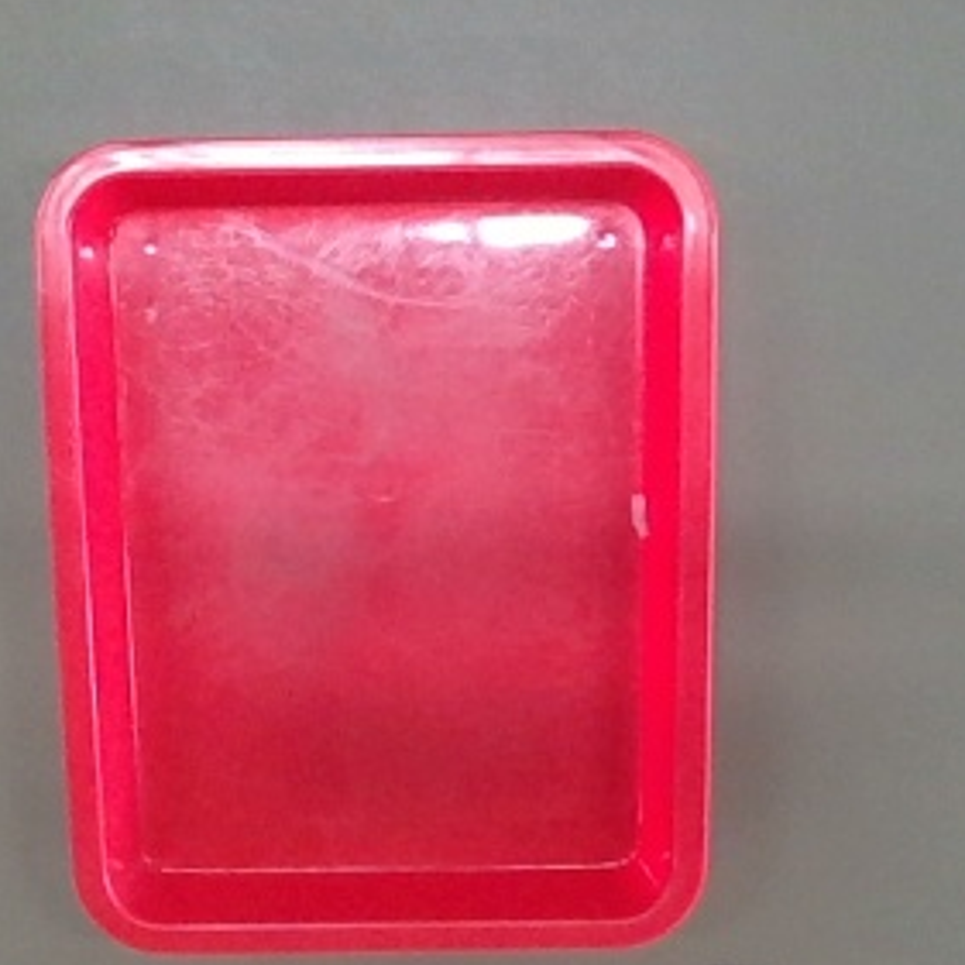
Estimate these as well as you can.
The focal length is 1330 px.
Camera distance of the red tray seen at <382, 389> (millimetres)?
553 millimetres.
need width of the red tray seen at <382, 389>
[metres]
0.263 metres.
